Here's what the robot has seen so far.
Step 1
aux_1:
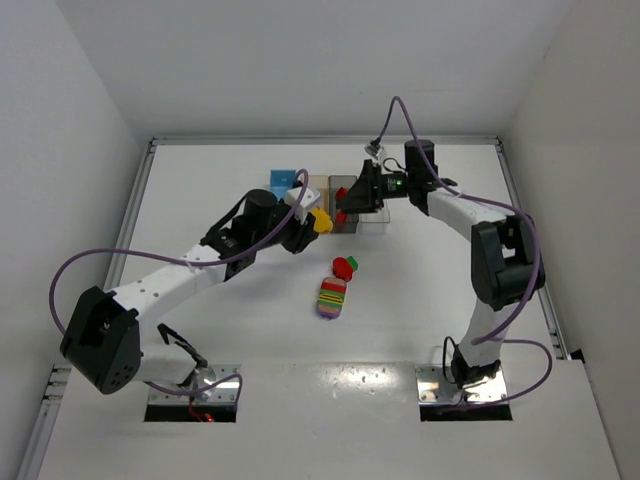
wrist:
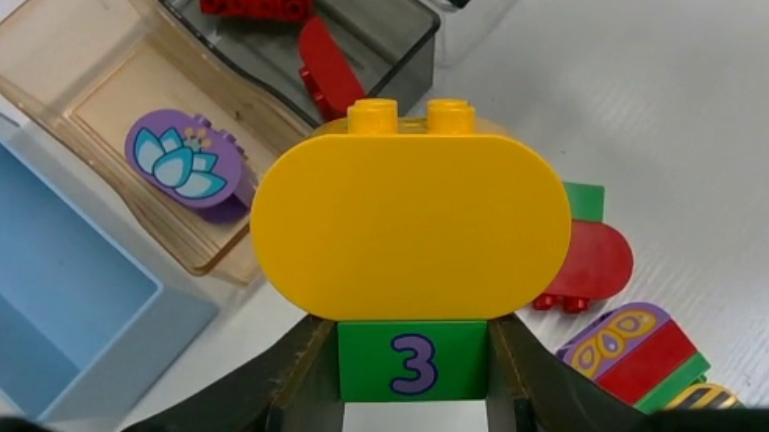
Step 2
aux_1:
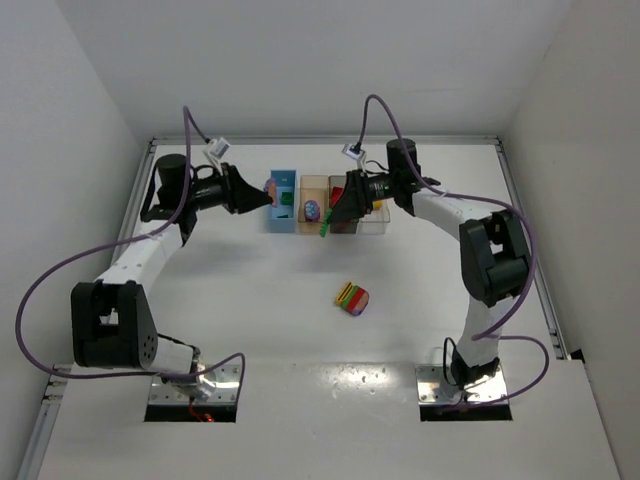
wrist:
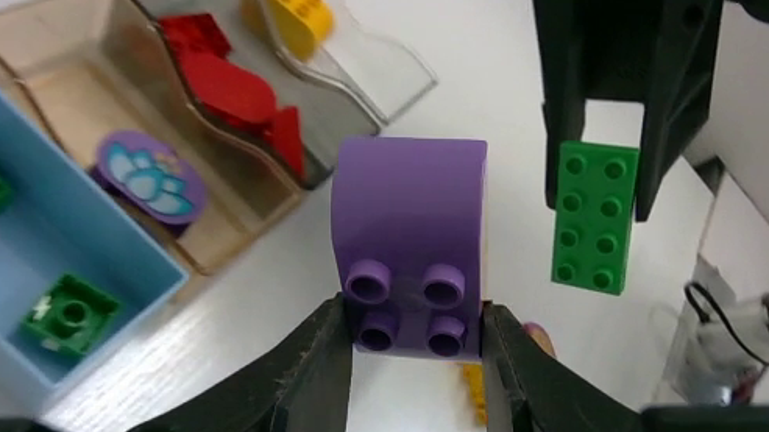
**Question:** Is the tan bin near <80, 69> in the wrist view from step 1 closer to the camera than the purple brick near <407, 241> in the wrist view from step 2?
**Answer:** No

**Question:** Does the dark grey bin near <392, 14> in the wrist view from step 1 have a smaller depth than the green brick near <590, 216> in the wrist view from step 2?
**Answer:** No

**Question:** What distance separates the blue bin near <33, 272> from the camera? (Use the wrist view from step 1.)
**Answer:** 32.0 cm

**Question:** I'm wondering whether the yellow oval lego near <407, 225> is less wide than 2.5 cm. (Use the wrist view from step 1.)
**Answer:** No

